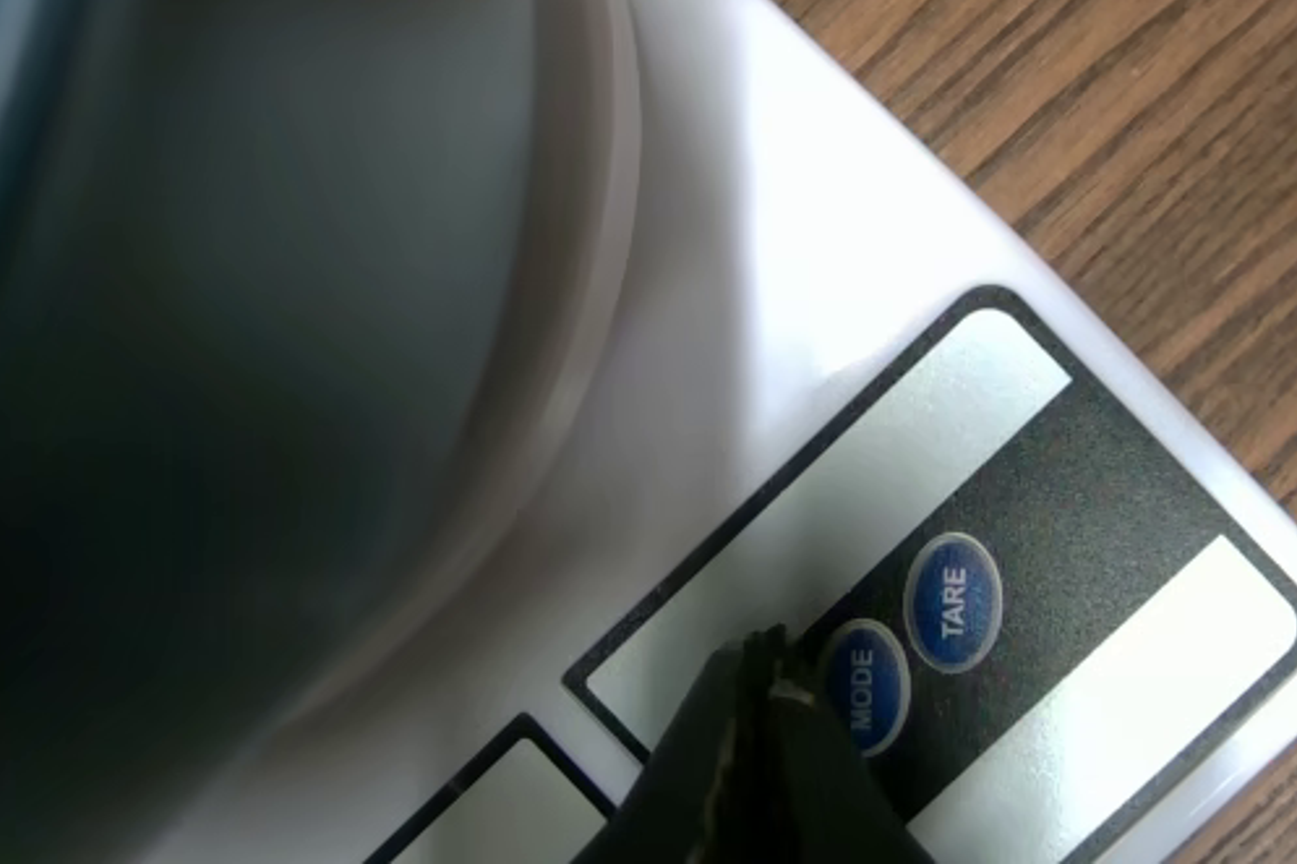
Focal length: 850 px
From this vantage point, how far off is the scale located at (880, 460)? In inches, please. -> 4
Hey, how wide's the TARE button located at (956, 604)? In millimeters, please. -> 11
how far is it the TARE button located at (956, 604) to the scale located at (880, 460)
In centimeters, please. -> 2
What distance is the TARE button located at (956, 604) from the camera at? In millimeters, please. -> 96
